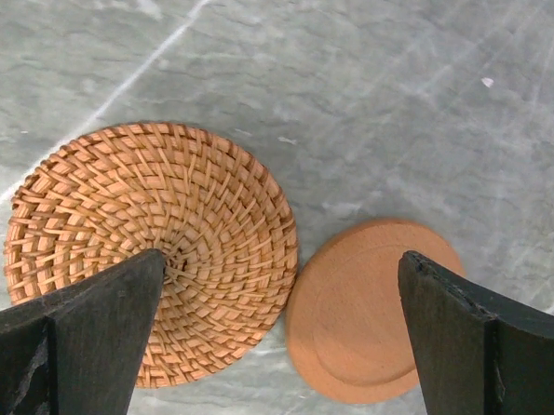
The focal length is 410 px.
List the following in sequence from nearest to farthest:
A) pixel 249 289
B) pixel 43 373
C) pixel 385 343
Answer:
1. pixel 43 373
2. pixel 249 289
3. pixel 385 343

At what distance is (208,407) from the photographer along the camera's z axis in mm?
180

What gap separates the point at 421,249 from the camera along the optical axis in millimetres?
179

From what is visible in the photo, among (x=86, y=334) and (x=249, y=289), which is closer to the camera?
(x=86, y=334)

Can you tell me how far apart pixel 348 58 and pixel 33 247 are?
0.445 feet

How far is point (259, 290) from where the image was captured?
0.165 m

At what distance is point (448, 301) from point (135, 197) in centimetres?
10.9

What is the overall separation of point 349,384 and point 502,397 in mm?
126

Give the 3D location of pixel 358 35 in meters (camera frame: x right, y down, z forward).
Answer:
(0.032, -0.067, 0.157)

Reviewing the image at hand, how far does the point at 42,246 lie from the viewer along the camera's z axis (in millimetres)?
144

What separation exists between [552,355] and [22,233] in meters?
0.156

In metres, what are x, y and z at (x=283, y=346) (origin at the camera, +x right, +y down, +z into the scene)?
(0.003, 0.063, 0.181)

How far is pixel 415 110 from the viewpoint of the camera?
16.9cm

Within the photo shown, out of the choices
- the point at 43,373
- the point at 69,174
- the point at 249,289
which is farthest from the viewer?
the point at 249,289

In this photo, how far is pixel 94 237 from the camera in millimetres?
148

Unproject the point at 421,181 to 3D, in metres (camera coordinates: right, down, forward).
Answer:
(0.064, -0.011, 0.177)

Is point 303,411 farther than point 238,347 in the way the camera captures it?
Yes

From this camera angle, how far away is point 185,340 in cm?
16.4

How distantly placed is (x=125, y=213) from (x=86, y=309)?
0.182ft

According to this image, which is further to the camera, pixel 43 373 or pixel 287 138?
pixel 287 138

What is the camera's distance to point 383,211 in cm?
17.6

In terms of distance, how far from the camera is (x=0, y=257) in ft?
0.486
